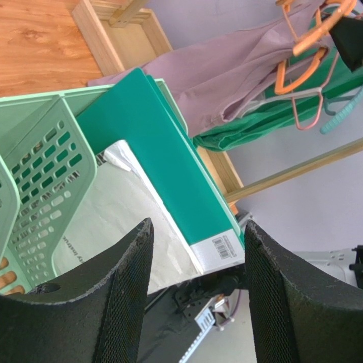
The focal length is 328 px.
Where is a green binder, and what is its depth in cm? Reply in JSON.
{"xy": [168, 151], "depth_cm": 36.0}
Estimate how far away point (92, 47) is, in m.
0.731
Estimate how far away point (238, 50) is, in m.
0.611
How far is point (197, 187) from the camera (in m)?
0.362
